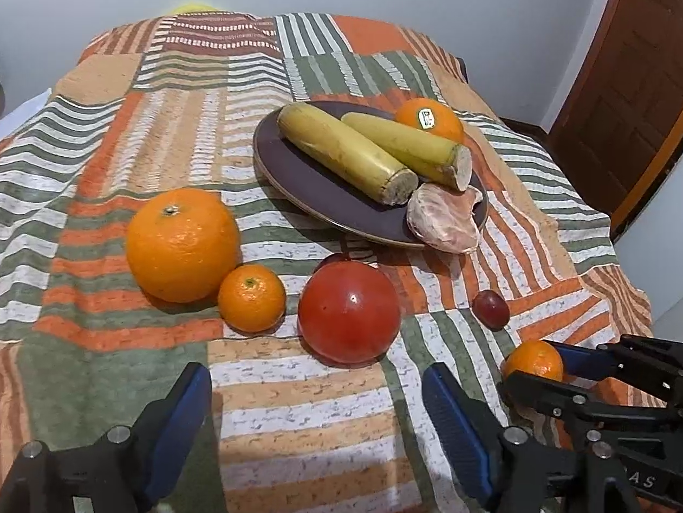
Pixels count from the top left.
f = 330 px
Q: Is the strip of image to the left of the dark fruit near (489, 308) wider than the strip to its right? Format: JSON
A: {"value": "yes"}
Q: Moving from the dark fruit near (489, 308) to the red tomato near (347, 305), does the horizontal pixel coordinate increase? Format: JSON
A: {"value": "no"}
